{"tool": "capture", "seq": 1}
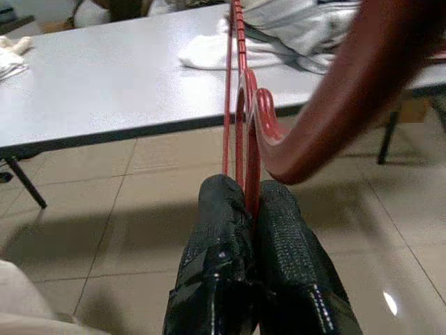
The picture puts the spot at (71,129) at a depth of 40.4 cm.
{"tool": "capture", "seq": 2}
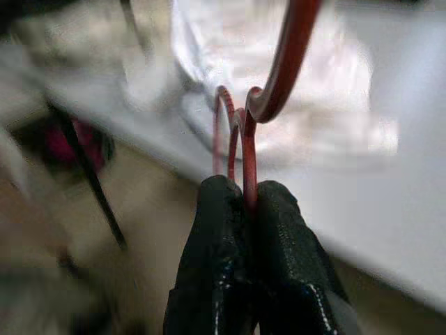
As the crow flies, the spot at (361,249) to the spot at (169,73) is 30.9 cm.
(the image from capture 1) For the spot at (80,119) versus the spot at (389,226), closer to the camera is the spot at (80,119).
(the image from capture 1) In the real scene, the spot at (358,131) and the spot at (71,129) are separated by 43.7 cm, point to point.
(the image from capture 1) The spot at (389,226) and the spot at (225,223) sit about 116.5 cm from each other.
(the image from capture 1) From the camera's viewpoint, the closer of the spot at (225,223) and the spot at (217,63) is the spot at (225,223).
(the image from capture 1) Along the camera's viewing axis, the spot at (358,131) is 4.4 cm out.
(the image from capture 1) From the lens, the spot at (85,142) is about 38.1 cm away.
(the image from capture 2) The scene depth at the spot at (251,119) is 8.5 cm.
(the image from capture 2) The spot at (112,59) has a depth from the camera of 46.5 cm.
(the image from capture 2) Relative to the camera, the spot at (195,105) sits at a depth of 37.6 cm.
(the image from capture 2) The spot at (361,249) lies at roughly 22.2 cm from the camera.
